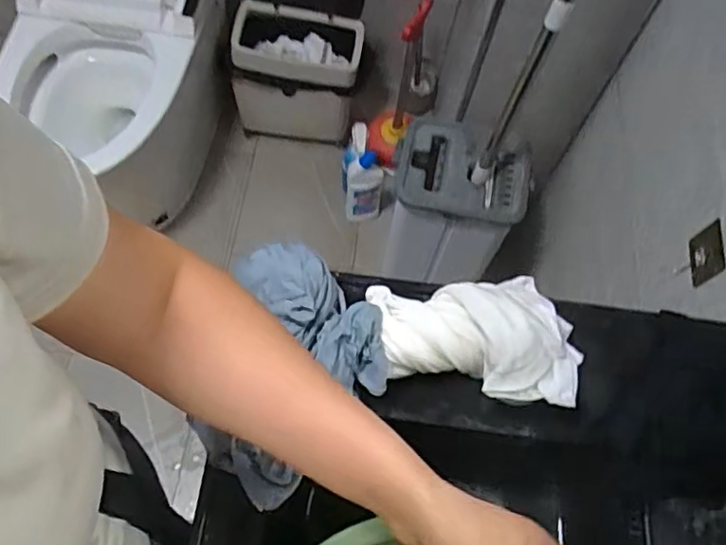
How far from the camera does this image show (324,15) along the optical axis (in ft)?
4.84

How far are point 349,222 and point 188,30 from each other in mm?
611

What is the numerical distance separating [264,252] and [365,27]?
1.06 metres

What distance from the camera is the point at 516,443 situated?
1.909ft

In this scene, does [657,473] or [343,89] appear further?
[343,89]

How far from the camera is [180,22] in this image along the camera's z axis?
129.6 centimetres

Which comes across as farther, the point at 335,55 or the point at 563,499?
the point at 335,55

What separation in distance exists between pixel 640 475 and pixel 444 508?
270 millimetres

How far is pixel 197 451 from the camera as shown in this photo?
142.7 centimetres

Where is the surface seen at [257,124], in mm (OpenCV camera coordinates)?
(-290, -406, 1708)

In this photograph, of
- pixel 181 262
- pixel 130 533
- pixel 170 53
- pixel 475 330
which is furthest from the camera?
pixel 170 53

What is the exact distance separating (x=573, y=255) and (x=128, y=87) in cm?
103.3

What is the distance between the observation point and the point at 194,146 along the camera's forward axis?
164.2 cm

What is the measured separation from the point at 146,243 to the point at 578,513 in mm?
435

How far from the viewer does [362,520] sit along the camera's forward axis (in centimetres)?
51.8

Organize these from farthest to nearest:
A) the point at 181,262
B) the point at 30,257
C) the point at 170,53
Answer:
the point at 170,53 > the point at 181,262 > the point at 30,257

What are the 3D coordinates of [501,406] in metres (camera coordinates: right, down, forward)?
(0.125, 0.121, 0.586)

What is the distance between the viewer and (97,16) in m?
1.33

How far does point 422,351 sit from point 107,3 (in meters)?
1.15

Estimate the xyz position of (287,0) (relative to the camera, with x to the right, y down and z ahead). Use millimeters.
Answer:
(-176, -635, 1449)

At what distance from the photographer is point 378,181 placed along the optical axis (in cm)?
151.5

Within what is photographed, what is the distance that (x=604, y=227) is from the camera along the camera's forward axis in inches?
45.99
